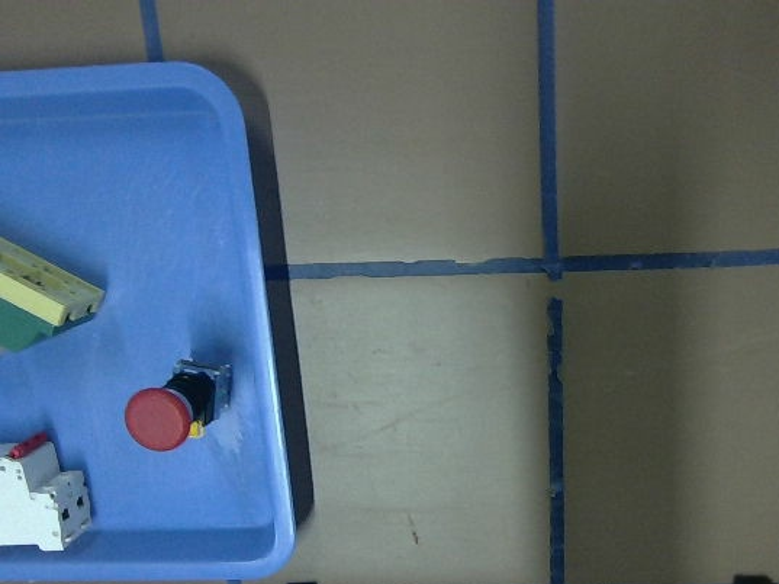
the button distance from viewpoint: 15 in
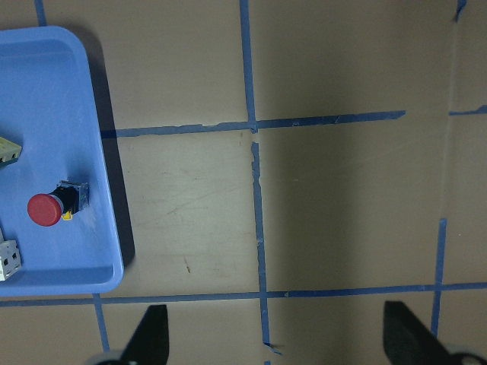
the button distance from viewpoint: 15 in
